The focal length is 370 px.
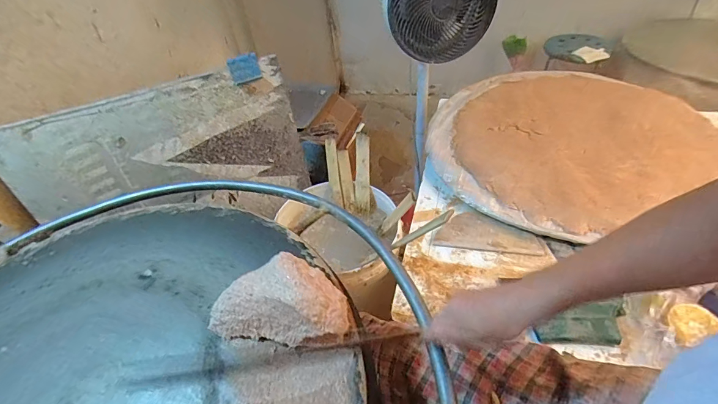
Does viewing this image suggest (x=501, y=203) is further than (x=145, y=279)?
Yes

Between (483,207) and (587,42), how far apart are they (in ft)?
5.250

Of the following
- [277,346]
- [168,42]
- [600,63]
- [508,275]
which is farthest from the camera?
[600,63]

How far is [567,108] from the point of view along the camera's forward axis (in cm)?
100.0

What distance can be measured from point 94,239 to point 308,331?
1.378ft

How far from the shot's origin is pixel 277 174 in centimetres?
101.4

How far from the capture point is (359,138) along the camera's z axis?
2.901ft

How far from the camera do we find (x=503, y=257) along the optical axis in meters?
0.739

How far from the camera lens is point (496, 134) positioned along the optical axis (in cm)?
96.3

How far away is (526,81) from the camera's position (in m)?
1.116

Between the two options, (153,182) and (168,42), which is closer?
(153,182)

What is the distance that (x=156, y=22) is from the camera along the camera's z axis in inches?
44.84

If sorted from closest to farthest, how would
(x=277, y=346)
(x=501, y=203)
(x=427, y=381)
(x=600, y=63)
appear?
(x=277, y=346) → (x=427, y=381) → (x=501, y=203) → (x=600, y=63)

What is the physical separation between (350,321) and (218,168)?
2.091ft

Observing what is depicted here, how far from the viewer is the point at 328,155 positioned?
0.900 metres

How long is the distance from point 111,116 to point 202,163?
0.206 metres

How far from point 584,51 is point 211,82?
70.25 inches

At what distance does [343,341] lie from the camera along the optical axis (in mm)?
426

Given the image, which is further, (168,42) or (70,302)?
(168,42)

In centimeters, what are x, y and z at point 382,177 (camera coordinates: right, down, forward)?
(11.9, -12.6, 188.6)

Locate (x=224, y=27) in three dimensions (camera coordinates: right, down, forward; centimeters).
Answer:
(-48.8, -63.2, 135.3)

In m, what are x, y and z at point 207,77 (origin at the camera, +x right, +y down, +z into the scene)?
(-0.339, -0.277, 0.829)

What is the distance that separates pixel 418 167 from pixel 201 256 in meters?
1.014
